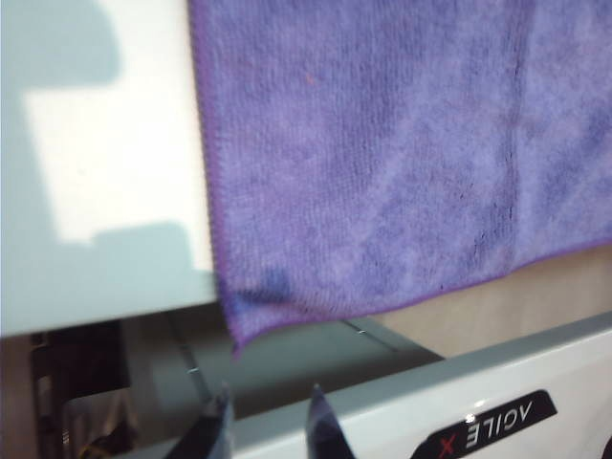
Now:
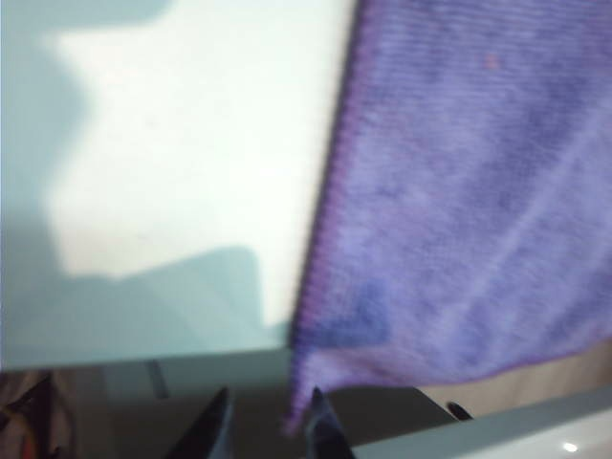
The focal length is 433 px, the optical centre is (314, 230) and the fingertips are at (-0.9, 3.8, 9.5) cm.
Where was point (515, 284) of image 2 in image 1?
[403, 227]
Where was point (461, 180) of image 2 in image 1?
[317, 161]
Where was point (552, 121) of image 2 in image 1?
[378, 104]
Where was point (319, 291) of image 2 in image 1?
[224, 254]
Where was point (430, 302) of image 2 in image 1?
[320, 250]
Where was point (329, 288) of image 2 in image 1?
[231, 251]
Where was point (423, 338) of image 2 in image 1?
[321, 277]
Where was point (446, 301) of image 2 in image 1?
[333, 247]
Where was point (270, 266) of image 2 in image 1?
[194, 236]
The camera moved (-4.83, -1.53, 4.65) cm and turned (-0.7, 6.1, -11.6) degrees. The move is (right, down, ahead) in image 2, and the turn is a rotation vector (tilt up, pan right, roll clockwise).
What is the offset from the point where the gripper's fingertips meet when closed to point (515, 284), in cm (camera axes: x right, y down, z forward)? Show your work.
Match in image 1: (403, 227)
Lens distortion: small
Without the rotation = (403, 227) rotated by (0.7, -6.1, 11.6) degrees = (355, 235)
Parallax in x = 355 - 515 = -160 px
Pixels from centre = 355 - 314 = 41 px
Depth = (focal length * move right - pixels from centre * move ahead) / parallax = (433 * (-4.83) - 41 * 4.65) / (-160) = (-2091.39 - 190.65) / (-160) = -2282.04 / (-160) = 14.3 cm
Right of the camera = (x - centre x) * depth / focal length = (515 - 314) * 14.3 / 433 = 6.6 cm
Down from the camera = (y - centre y) * depth / focal length = (284 - 230) * 14.3 / 433 = 1.8 cm
Offset = (right, down, depth) - fingertips = (6.6, 1.8, 14.3) - (-0.9, 3.8, 9.5) = (7.5, -2.0, 4.8) cm
Would the fingertips close on that exact spot? no
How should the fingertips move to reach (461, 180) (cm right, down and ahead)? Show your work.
Match in image 1: (317, 161)
Lens distortion: small
Without the rotation = (317, 161) rotated by (0.7, -6.1, 11.6) degrees = (286, 153)
Parallax in x = 286 - 461 = -175 px
Pixels from centre = 286 - 314 = -28 px
Depth = (focal length * move right - pixels from centre * move ahead) / parallax = (433 * (-4.83) - (-28) * 4.65) / (-175) = (-2091.39 - (-130.2)) / (-175) = -1961.19 / (-175) = 11.2 cm
Right of the camera = (x - centre x) * depth / focal length = (461 - 314) * 11.2 / 433 = 3.8 cm
Down from the camera = (y - centre y) * depth / focal length = (180 - 230) * 11.2 / 433 = -1.3 cm
Offset = (right, down, depth) - fingertips = (3.8, -1.3, 11.2) - (-0.9, 3.8, 9.5) = (4.7, -5.1, 1.7) cm
Would the fingertips close on that exact spot? no
